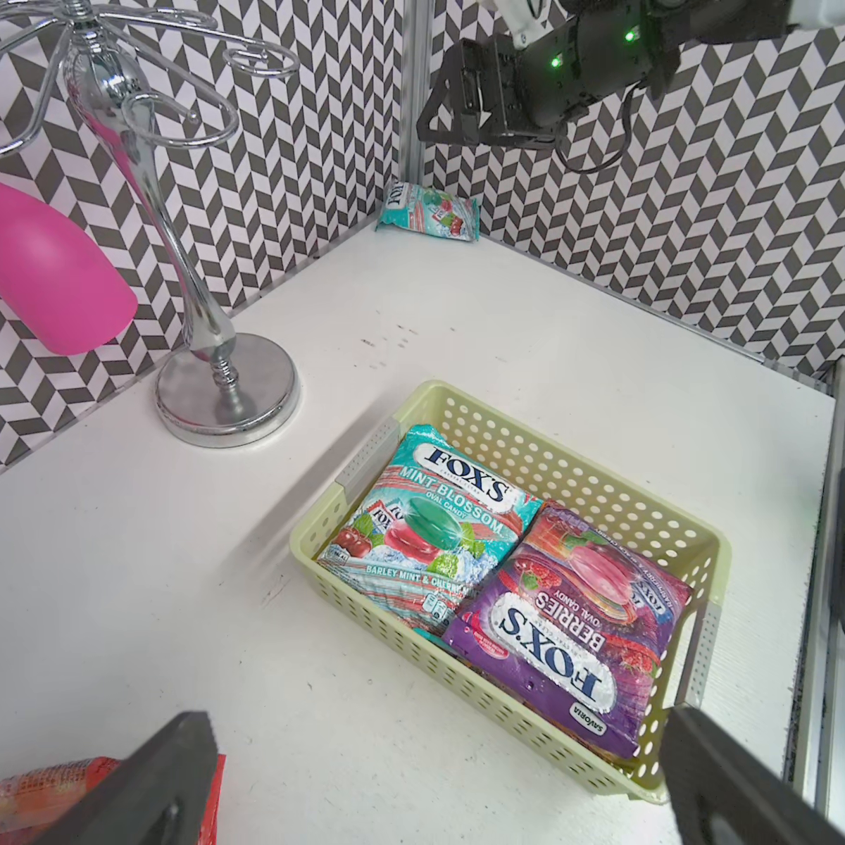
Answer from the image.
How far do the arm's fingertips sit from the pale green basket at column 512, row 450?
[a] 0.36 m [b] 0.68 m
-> a
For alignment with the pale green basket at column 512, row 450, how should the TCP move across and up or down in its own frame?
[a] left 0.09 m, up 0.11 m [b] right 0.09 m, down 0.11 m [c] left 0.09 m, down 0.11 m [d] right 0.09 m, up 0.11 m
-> b
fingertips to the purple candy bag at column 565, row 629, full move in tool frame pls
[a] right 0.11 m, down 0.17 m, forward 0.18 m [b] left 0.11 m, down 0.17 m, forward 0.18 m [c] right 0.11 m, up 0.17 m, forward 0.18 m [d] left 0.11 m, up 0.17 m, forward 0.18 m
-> a
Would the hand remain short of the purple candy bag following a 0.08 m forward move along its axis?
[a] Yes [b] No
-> a
